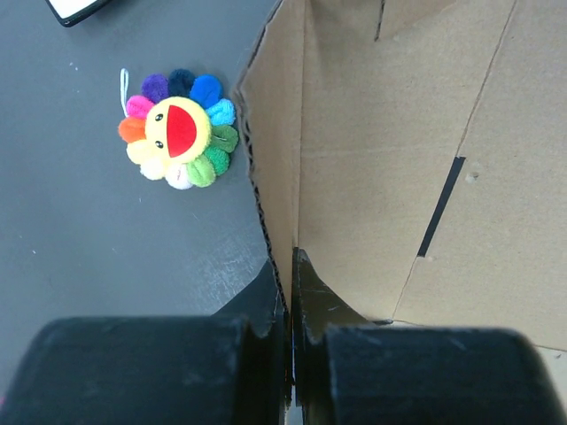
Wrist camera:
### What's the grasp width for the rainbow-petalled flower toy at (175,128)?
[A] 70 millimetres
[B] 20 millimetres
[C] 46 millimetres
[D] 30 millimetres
A

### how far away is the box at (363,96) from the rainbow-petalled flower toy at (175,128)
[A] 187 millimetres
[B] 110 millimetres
B

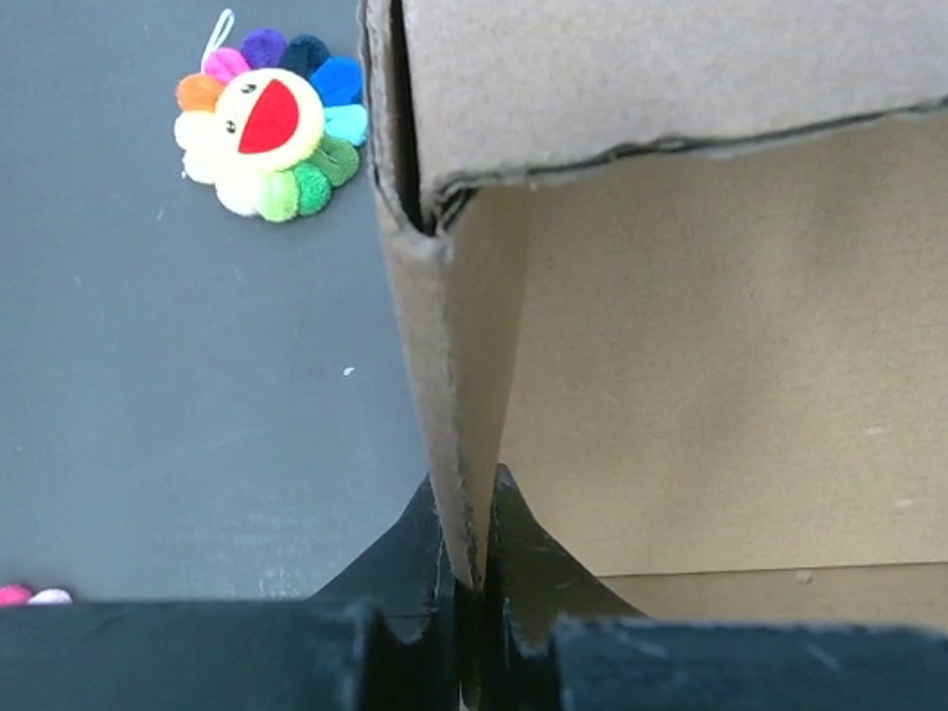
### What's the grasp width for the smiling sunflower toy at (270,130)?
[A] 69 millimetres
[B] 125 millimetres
A

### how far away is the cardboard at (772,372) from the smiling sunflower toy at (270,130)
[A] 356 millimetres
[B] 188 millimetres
B

